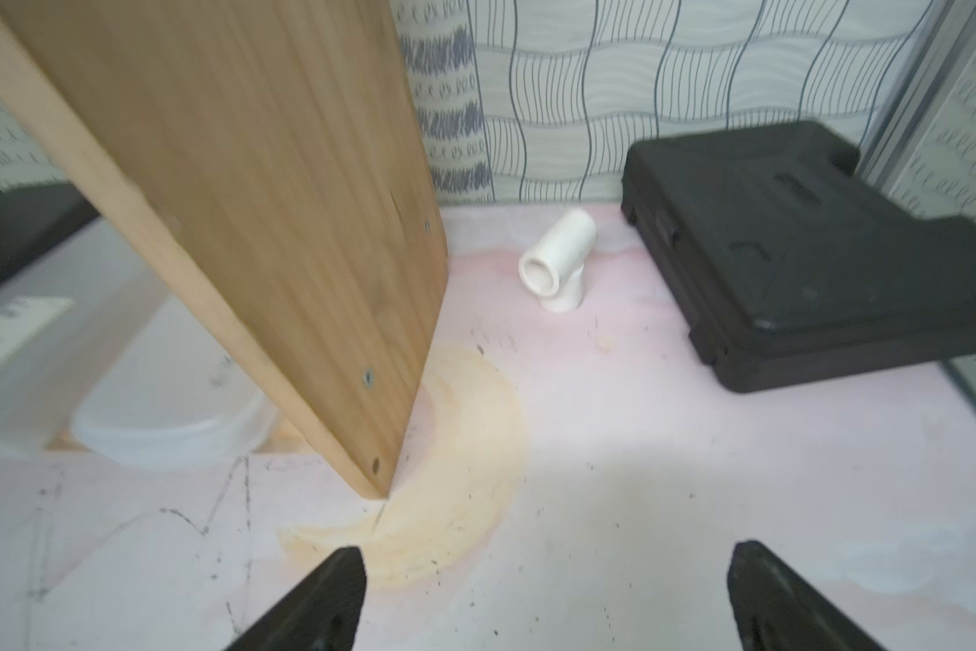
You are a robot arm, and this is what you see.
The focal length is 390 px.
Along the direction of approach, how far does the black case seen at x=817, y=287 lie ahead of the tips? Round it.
15 cm.
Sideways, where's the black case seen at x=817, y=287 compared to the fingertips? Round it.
Right by 15 cm.
